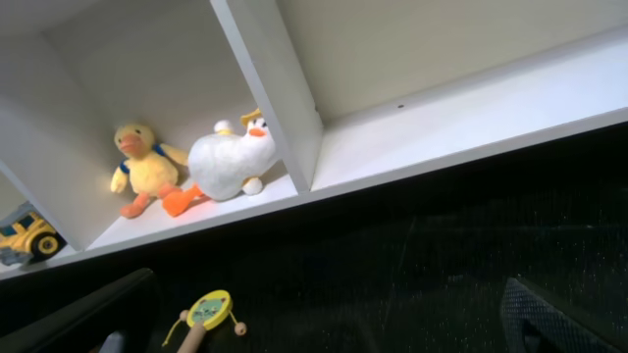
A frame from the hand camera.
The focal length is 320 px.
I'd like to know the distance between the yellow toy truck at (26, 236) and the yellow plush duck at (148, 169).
17.1 centimeters
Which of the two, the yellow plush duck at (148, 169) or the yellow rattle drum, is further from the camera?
The yellow plush duck
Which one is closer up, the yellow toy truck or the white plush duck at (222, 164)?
The white plush duck
